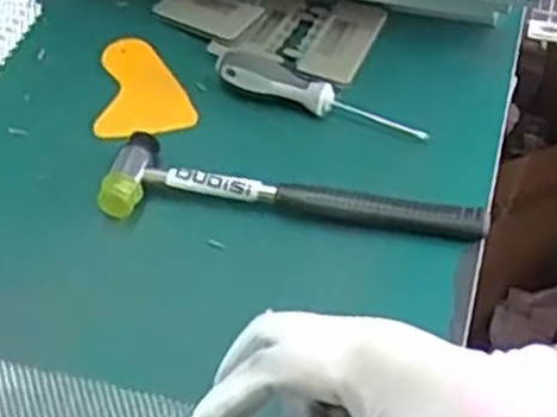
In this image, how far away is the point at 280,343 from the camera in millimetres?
382

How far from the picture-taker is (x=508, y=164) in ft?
3.981

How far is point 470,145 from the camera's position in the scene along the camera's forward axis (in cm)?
61.9

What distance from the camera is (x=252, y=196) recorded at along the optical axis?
0.561 metres

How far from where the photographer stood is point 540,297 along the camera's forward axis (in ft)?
4.071

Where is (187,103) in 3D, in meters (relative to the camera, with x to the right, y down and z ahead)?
(-0.065, -0.075, 0.632)

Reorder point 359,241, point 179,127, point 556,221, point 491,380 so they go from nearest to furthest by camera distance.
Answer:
point 491,380 → point 359,241 → point 179,127 → point 556,221

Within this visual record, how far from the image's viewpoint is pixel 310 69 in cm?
64.9

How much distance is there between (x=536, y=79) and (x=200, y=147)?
2.618ft

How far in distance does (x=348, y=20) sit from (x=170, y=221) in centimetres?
22.3

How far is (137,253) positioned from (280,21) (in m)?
0.219

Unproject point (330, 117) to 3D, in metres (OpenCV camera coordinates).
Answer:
(0.036, -0.064, 0.609)

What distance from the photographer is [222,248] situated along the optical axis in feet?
1.839

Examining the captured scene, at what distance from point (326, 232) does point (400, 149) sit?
92 mm

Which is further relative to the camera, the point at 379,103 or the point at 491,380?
the point at 379,103

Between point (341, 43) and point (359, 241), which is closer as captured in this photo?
point (359, 241)

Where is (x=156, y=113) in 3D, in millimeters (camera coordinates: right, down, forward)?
(-86, -67, 626)

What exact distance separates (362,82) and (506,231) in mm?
650

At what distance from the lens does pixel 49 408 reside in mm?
399

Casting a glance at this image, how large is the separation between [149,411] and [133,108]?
0.289 metres

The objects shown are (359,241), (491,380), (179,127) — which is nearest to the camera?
(491,380)

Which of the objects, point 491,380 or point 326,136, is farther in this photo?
point 326,136

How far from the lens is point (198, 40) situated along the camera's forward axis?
2.193 ft
